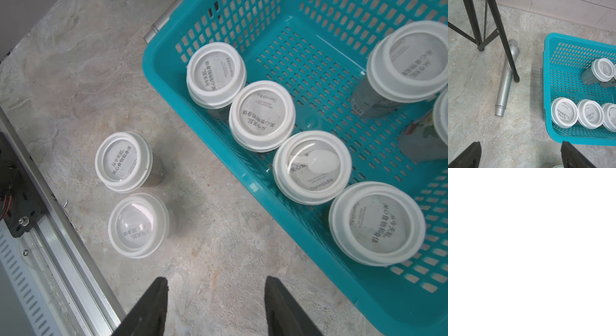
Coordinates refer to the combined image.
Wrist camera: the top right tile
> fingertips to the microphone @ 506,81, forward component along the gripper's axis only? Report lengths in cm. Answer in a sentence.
In the gripper's forward direction, the gap from the tips to the microphone @ 506,81 measures 20.8cm.
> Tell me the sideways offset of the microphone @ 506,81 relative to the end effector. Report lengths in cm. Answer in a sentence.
The TCP must translate sideways to align with the microphone @ 506,81, by 4.6cm to the left.
